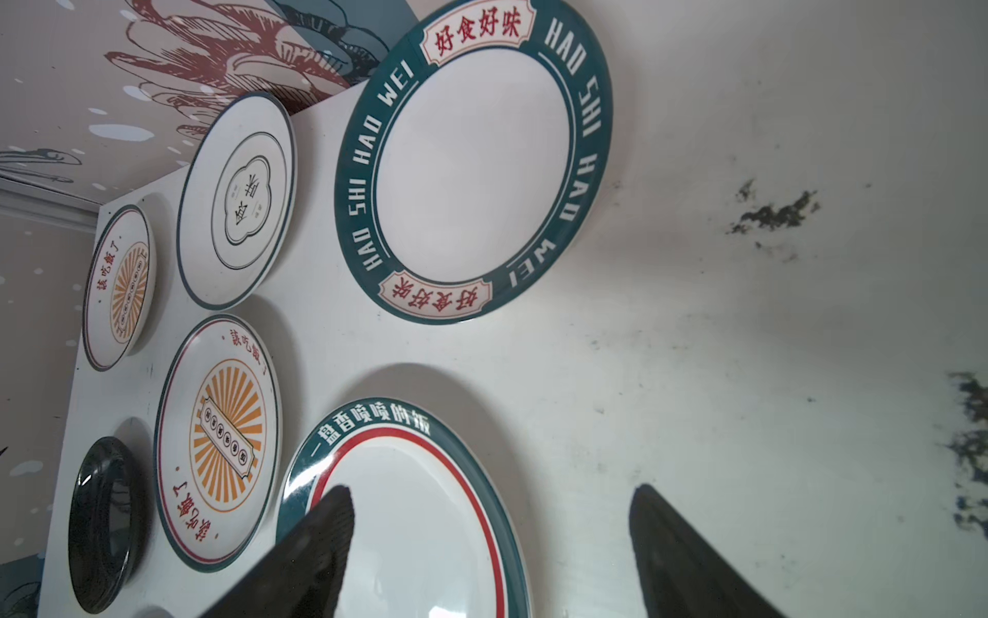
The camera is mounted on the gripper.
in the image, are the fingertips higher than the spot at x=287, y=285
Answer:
No.
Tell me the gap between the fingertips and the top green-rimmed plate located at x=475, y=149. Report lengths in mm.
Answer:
It measures 176 mm.
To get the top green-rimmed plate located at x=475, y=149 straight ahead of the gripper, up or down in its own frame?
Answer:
It's up.
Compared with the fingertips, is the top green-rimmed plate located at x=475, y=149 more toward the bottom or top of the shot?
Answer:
The top green-rimmed plate located at x=475, y=149 is nearer the top of the shot than the fingertips.
